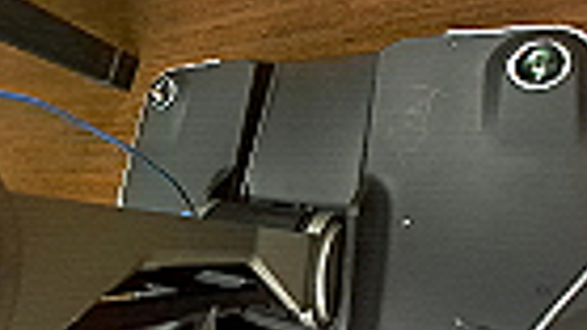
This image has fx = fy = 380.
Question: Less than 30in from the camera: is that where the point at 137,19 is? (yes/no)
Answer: No

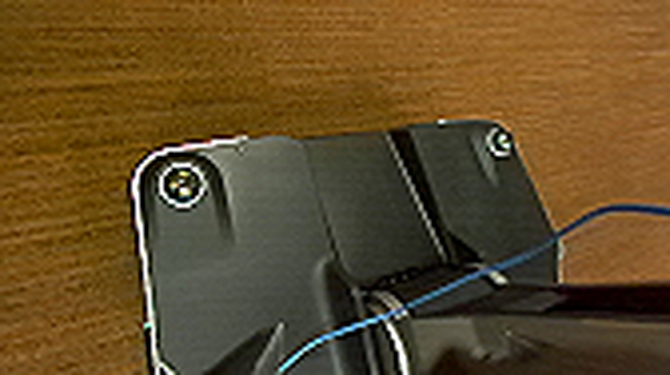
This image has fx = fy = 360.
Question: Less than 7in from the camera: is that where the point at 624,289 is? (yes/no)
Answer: No

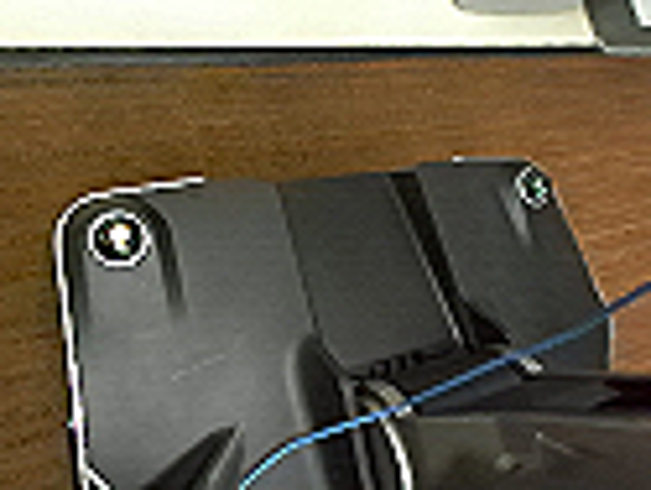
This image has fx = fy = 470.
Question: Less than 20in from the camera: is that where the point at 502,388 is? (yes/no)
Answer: Yes

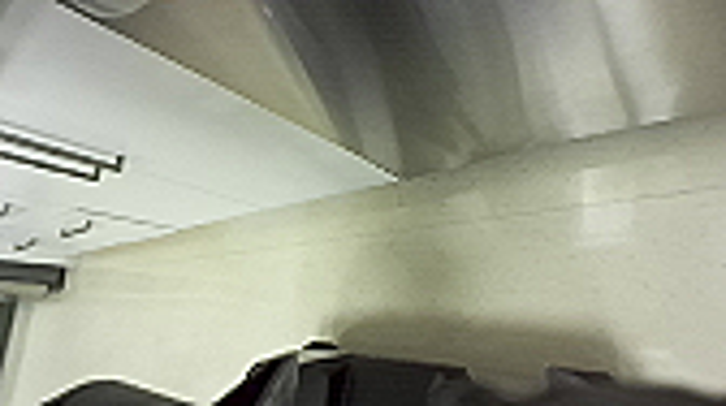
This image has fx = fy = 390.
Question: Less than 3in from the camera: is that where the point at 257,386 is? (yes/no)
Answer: No

